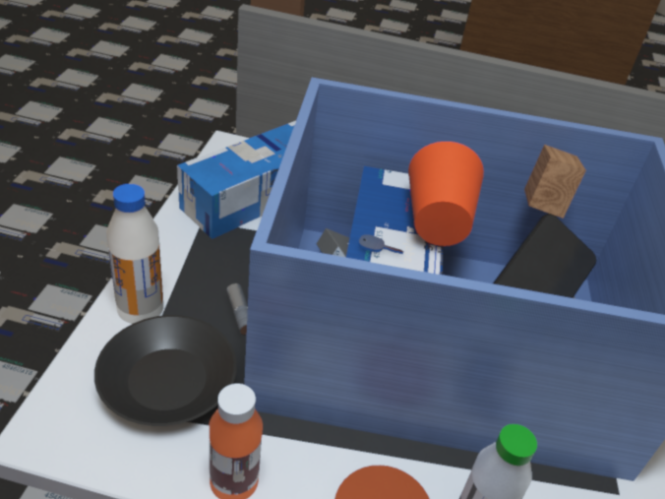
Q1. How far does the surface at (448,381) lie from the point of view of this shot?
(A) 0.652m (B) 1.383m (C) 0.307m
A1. (A)

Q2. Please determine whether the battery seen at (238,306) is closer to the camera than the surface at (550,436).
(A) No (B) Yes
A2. (A)

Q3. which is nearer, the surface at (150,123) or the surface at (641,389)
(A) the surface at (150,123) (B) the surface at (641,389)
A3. (B)

